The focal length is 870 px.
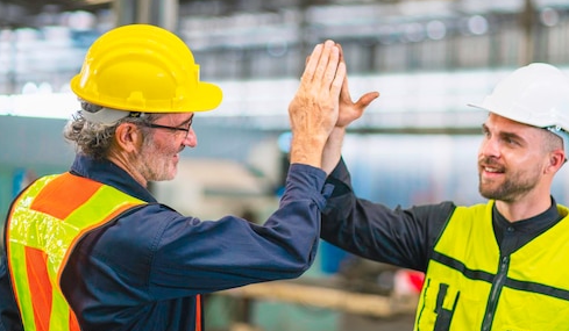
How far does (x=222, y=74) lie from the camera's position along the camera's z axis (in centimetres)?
1876

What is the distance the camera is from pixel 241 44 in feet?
57.5

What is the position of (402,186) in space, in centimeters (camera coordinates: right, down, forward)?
(232, 41, 1713)

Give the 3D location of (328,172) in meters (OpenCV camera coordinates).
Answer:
(0.12, 0.02, 2.42)

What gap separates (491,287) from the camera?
92.3 inches

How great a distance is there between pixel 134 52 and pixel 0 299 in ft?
2.20

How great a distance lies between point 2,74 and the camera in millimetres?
4733

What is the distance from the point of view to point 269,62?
1786 cm

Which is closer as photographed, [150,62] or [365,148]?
[150,62]

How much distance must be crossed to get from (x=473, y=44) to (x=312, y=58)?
14.0 m

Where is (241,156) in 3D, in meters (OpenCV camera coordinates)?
(-0.40, -0.09, 8.10)

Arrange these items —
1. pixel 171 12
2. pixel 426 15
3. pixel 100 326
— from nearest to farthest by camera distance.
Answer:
1. pixel 100 326
2. pixel 171 12
3. pixel 426 15

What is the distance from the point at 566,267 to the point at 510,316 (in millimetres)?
197

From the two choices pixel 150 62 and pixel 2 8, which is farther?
pixel 2 8

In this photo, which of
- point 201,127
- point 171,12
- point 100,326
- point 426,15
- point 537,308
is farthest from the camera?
point 426,15

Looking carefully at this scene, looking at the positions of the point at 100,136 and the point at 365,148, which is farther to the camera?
the point at 365,148

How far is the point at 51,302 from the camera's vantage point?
186cm

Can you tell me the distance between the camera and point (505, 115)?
95.0 inches

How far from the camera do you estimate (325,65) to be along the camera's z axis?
2.07m

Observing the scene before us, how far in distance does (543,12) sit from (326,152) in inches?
512

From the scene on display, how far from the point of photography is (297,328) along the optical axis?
8.80 m

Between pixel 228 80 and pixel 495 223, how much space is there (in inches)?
645

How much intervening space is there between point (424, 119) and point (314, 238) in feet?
46.7
